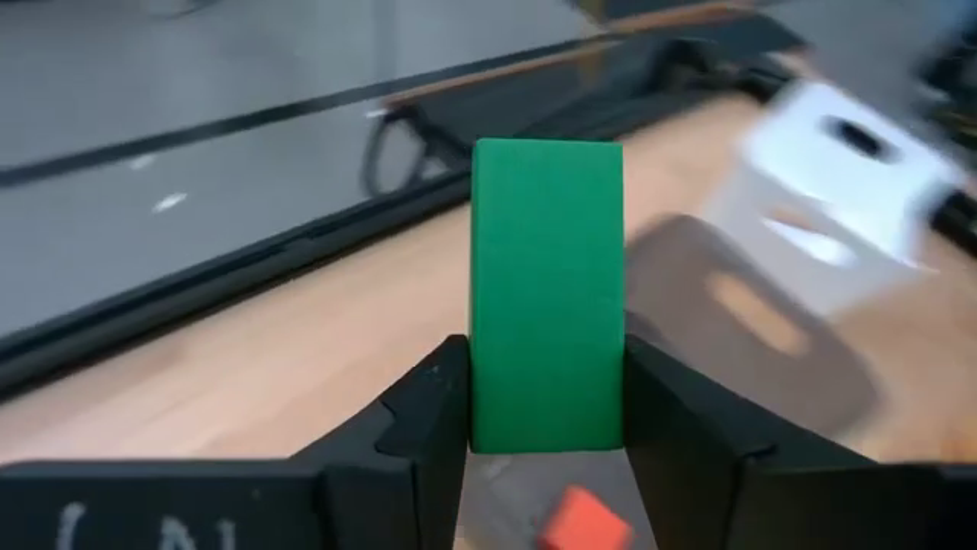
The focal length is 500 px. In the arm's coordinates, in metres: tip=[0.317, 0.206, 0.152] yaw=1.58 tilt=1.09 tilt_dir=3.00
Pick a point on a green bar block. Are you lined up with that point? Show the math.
Green bar block: pixel (545, 291)
Going straight down, the gripper lands at: (538, 366)
Offset right in the image ~ -0.006 m
Offset up in the image ~ 0.001 m
Image right, in the arm's axes = (cos(yaw), sin(yaw)) = (cos(1.58), sin(1.58)) = (-0.009, 1.000)
Image up, in the arm's axes = (-sin(yaw), cos(yaw)) = (-1.000, -0.009)
Move = offset right * image right + offset up * image up = -0.006 * (-0.009, 1.000) + 0.001 * (-1.000, -0.009) = (-0.001, -0.006) m
New position = tip + move = (0.317, 0.206) + (-0.001, -0.006) = (0.316, 0.200) m
Distance to move = sqrt((-0.001)**2 + (-0.006)**2) = 0.006 m
Lined up (within 0.02 m)? 0.006 < 0.02, so yes
